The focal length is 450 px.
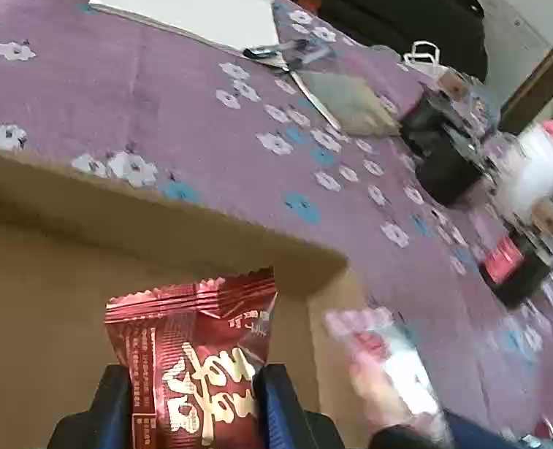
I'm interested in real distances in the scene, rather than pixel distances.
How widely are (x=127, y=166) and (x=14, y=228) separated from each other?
7.6cm

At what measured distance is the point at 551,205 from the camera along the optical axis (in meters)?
0.34

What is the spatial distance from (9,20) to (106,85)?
0.321 feet

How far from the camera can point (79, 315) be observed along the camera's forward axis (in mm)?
166

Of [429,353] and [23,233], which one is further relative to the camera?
[429,353]

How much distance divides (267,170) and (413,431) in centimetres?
20.8

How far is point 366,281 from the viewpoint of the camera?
10.98 inches

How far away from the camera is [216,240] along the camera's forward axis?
19.8 cm

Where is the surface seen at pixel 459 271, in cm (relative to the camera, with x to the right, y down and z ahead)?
(15.3, 3.5, 35.2)

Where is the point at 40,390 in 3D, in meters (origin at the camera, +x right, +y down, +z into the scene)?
(-0.084, 0.060, 0.139)

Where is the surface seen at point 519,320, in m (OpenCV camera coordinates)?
(0.230, 0.082, 0.370)

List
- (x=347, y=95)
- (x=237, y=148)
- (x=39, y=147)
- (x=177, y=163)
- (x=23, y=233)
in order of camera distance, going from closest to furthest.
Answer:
(x=23, y=233) < (x=39, y=147) < (x=177, y=163) < (x=237, y=148) < (x=347, y=95)

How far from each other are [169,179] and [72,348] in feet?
0.37

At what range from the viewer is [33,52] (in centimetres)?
24.9

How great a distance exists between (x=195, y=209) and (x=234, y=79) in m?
0.20

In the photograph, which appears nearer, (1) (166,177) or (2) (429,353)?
(1) (166,177)

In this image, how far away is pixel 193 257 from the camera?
0.654 ft

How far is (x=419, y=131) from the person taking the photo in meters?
0.44

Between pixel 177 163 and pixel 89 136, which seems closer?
pixel 89 136

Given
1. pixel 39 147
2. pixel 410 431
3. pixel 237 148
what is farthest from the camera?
pixel 237 148

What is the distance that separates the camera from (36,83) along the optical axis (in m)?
0.23

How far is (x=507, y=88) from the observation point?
177.4 centimetres

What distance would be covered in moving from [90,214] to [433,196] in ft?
1.08
